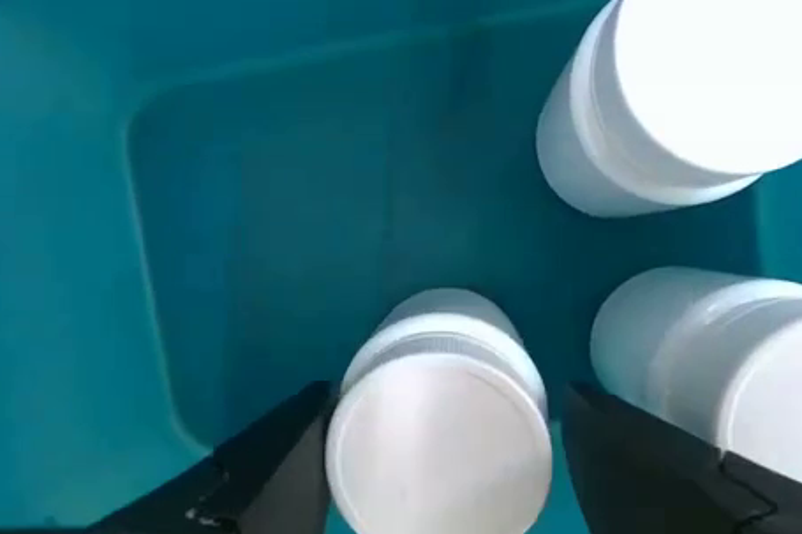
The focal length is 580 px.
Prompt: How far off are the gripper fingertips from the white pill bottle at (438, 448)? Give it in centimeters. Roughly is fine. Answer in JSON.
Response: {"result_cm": 2}

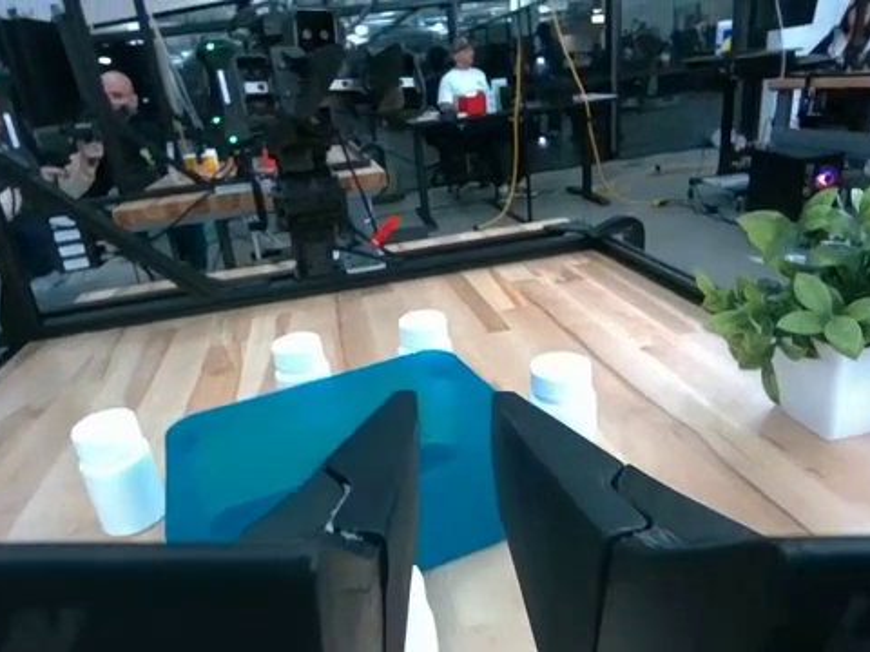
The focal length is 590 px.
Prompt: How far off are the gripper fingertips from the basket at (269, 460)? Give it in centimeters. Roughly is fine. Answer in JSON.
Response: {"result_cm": 30}

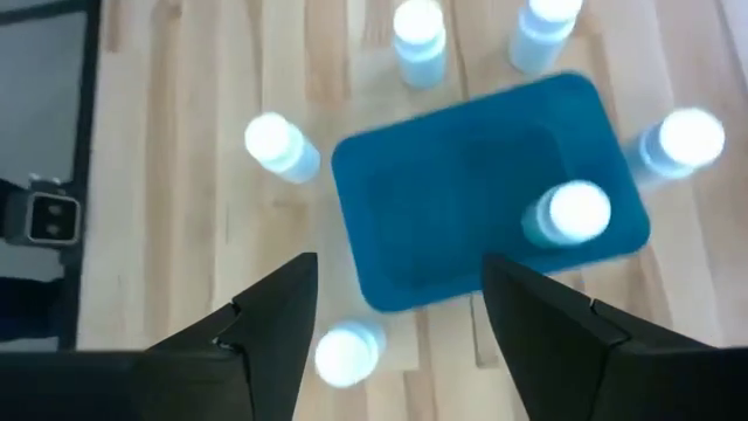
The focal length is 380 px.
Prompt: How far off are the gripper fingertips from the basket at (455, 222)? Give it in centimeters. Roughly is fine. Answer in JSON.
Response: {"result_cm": 22}

